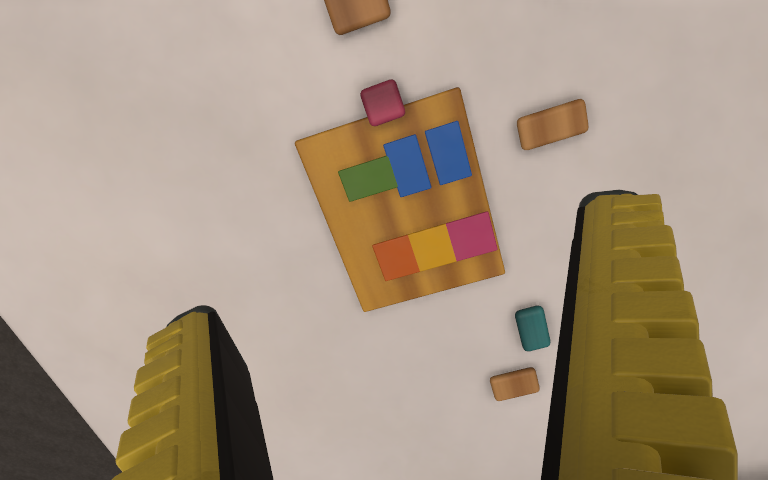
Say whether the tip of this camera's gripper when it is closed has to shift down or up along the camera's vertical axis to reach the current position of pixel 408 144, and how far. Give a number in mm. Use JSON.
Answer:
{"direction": "up", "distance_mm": 104}

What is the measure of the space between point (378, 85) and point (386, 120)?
1.20 inches

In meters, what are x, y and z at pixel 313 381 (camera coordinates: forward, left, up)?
(0.561, 0.085, -0.171)

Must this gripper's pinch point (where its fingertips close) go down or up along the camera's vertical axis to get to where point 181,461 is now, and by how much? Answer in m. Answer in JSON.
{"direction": "down", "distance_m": 0.024}

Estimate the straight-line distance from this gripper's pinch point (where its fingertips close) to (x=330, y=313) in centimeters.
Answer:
39.1

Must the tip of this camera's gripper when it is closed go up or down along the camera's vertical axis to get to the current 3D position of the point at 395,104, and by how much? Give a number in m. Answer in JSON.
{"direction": "up", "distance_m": 0.135}

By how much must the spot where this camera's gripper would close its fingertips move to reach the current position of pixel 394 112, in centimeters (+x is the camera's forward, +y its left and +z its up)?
(27.0, -0.5, 12.8)

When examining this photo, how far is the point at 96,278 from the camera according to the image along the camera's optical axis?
1.646ft

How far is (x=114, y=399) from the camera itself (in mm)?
575

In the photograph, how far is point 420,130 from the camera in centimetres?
42.6

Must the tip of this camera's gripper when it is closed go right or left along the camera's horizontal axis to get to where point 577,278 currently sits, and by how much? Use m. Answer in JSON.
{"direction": "right", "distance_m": 0.036}

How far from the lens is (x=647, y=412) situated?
0.202 ft

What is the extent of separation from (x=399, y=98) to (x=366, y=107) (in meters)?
0.030

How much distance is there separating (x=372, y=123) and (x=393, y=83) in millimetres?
39

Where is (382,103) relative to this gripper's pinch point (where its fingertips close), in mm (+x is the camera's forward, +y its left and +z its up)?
(269, 6, 136)

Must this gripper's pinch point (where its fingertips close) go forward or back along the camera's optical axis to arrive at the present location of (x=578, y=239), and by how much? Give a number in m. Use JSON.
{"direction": "back", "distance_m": 0.030}

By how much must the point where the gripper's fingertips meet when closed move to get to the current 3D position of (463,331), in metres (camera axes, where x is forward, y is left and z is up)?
(0.389, -0.086, -0.088)

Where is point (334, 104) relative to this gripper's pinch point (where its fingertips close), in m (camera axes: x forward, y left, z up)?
(0.283, 0.050, 0.139)

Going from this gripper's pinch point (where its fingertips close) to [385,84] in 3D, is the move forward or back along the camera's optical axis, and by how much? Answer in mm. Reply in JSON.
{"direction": "forward", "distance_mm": 266}

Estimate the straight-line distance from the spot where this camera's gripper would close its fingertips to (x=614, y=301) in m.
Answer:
0.068
